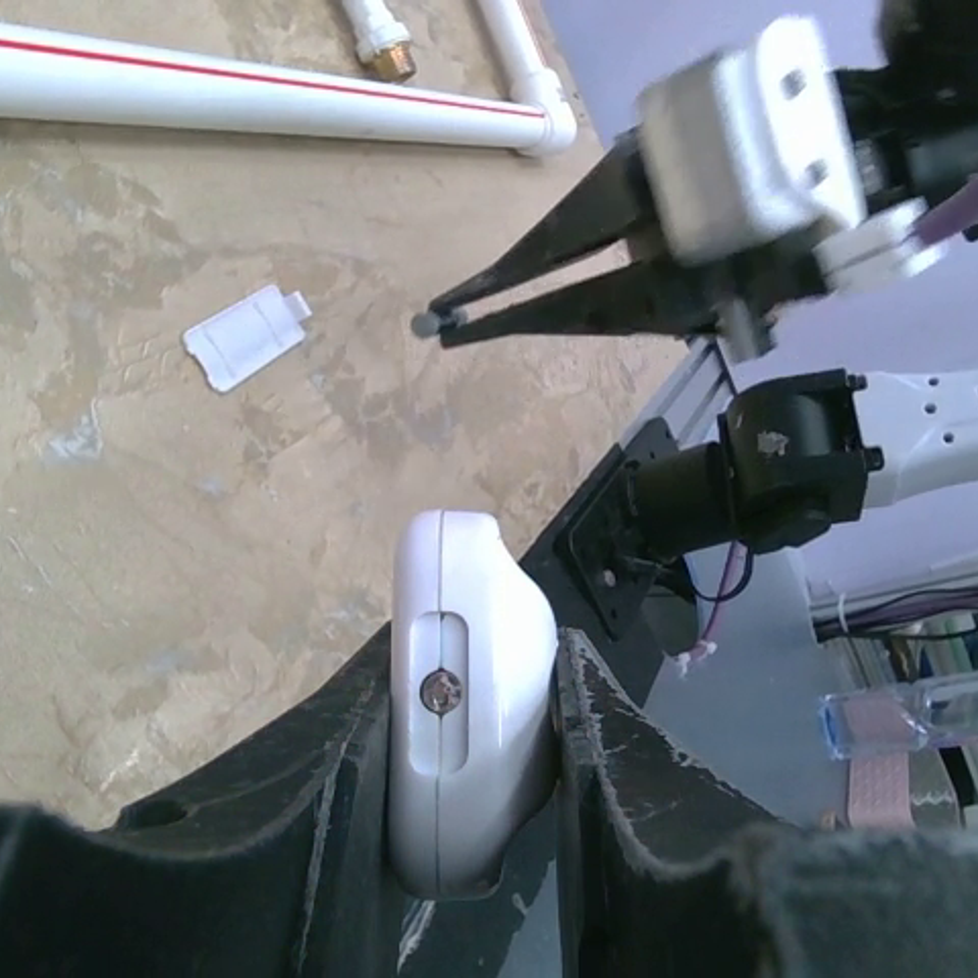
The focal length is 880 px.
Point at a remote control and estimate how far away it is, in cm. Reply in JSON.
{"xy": [469, 591], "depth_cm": 11.0}
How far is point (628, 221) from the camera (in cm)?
25.2
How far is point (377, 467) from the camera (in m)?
0.367
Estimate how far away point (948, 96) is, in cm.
24.9
